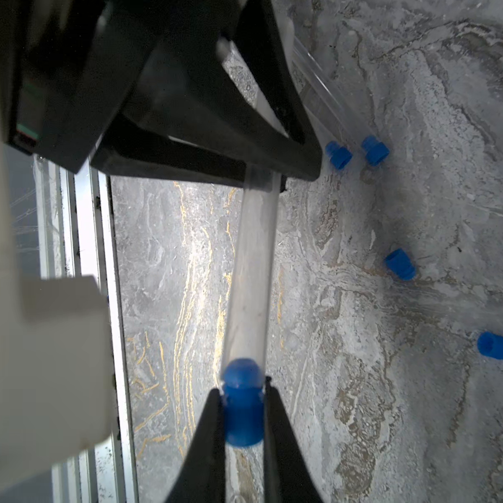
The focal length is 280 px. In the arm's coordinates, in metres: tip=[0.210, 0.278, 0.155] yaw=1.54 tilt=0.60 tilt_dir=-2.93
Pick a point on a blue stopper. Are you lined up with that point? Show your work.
Blue stopper: at (244, 413)
Spot straight below the gripper: (253, 407)
Offset right in the picture ≈ -0.001 m
Offset up in the picture ≈ 0.003 m
Picture right, in the arm's axes = (cos(yaw), sin(yaw)) = (cos(1.54), sin(1.54)) = (0.031, 1.000)
Picture up, in the arm's axes = (-sin(yaw), cos(yaw)) = (-1.000, 0.031)
Move = offset right · picture right + offset up · picture up = -0.001 · (0.031, 1.000) + 0.003 · (-1.000, 0.031) = (-0.003, -0.001) m
New position = tip + move = (0.210, 0.278) + (-0.003, -0.001) = (0.207, 0.277) m
Length of the move = √((-0.003)² + (-0.001)²) = 0.003 m
Lined up (within 0.02 m)? 0.003 < 0.02, so yes
